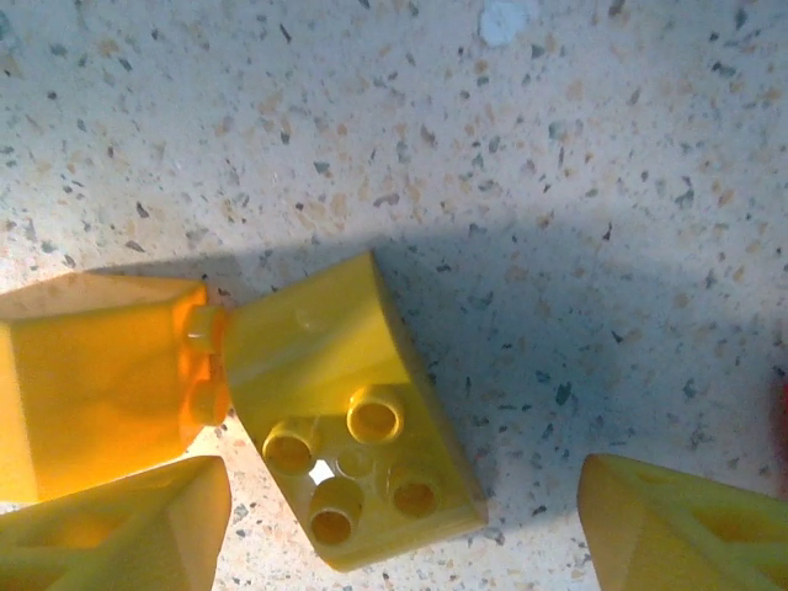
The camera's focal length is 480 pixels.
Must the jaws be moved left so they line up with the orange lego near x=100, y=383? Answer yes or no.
Yes
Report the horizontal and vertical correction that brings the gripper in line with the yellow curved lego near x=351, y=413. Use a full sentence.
In the wrist camera view, aligning the jaws with the yellow curved lego near x=351, y=413 takes a move of 9 mm left and 20 mm up.
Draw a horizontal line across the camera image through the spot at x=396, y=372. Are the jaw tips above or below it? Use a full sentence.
The jaw tips appear below the spot at x=396, y=372 in the camera image.
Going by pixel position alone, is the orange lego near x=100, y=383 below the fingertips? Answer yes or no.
No.
